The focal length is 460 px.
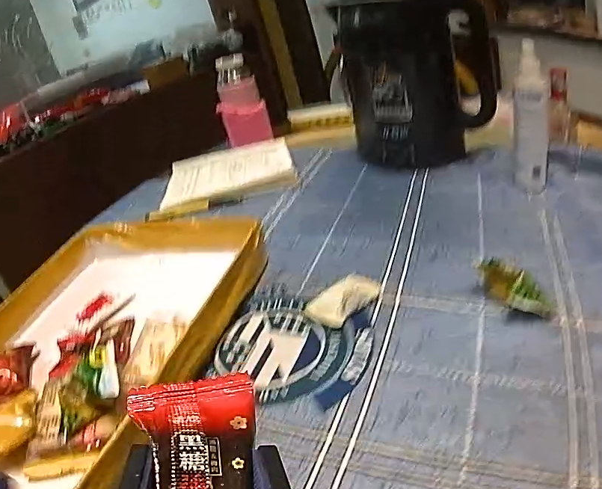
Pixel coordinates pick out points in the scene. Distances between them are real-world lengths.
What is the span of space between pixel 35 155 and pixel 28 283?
3.353 feet

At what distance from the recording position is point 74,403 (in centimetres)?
26.2

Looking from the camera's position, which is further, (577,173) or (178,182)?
(178,182)

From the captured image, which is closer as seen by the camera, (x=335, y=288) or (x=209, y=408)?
(x=209, y=408)

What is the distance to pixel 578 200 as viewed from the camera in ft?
1.564

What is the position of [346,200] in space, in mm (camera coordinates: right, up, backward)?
(55, 53, -545)

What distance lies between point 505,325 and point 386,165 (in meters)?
0.328

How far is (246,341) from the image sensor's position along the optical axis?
352mm

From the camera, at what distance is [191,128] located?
5.263 ft

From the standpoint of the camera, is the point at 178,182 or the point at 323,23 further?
the point at 323,23

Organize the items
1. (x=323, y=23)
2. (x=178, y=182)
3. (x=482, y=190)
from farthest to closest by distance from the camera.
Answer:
(x=323, y=23)
(x=178, y=182)
(x=482, y=190)

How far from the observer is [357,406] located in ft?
0.923

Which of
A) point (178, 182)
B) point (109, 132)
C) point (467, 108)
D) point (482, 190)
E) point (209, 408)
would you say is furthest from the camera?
point (109, 132)

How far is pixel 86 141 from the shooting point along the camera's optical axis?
1346 mm

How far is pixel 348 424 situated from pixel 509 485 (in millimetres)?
108

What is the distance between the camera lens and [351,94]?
0.608 m

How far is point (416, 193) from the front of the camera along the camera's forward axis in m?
0.536

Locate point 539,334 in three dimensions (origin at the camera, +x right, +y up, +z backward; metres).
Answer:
(0.184, -0.057, -0.313)

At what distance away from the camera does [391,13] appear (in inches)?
20.28

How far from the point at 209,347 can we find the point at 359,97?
406 mm

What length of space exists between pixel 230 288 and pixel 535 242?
0.979 feet

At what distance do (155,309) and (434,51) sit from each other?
1.489 ft

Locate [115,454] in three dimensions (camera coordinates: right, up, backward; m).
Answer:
(-0.103, -0.117, -0.225)
